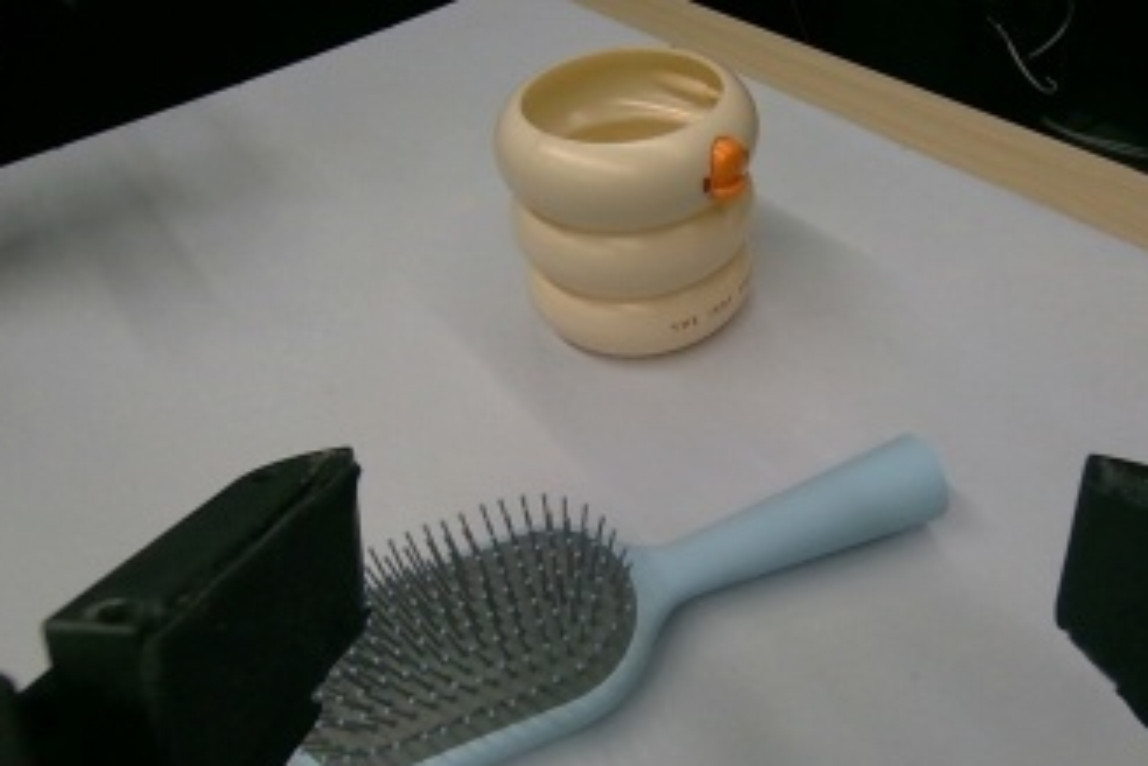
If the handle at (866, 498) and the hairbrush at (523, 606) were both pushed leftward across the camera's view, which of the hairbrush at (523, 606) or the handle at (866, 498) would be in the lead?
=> The hairbrush.
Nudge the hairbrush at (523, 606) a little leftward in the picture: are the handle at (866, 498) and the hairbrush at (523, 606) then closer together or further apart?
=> Further apart.
